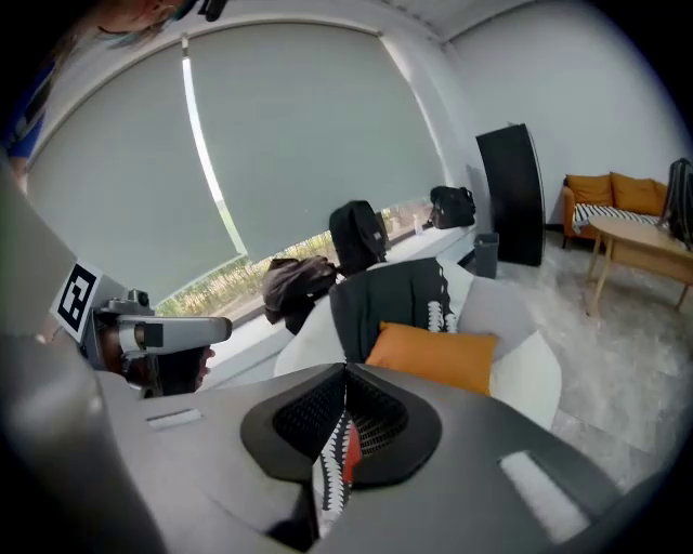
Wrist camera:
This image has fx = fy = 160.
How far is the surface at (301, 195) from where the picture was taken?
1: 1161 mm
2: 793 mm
2: 793 mm
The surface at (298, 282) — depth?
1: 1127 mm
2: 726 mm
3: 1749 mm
2: 726 mm
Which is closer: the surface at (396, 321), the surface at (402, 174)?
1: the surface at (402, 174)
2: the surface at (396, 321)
2: the surface at (396, 321)
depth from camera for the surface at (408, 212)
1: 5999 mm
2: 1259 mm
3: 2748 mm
2: 1259 mm
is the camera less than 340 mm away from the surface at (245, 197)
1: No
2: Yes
1: No
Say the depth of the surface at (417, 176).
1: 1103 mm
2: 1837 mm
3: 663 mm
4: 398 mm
1: 1103 mm
